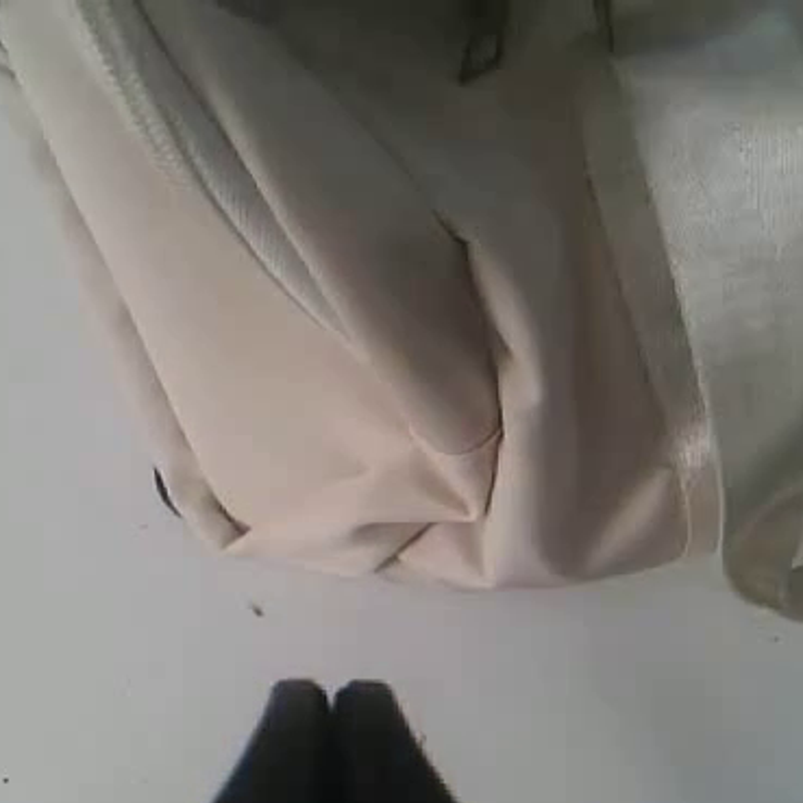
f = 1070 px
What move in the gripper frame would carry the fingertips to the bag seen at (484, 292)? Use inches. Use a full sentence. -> Measured from the fingertips in the tool frame, the bag seen at (484, 292) lies 1.2 inches right, 1.2 inches up and 4.4 inches forward.
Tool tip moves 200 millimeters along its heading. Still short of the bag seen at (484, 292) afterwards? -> no
